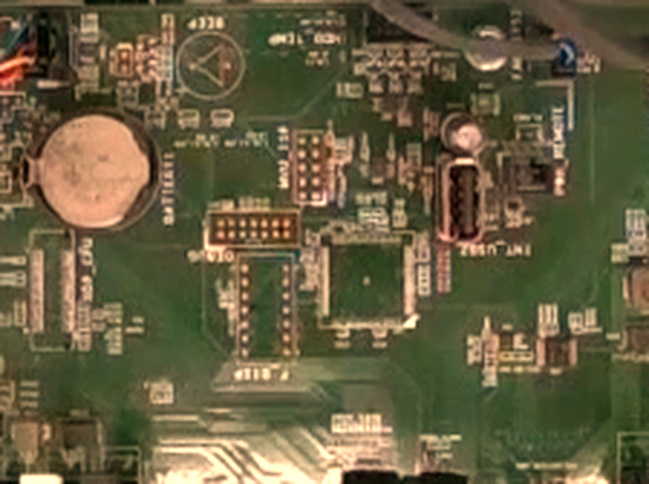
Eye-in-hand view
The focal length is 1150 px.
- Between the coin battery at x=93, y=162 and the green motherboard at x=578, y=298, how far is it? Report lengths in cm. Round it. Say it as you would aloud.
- Nine centimetres.
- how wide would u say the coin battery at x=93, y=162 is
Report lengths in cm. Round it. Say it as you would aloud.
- Two centimetres.
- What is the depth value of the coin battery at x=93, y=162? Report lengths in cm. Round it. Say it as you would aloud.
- Twenty centimetres.
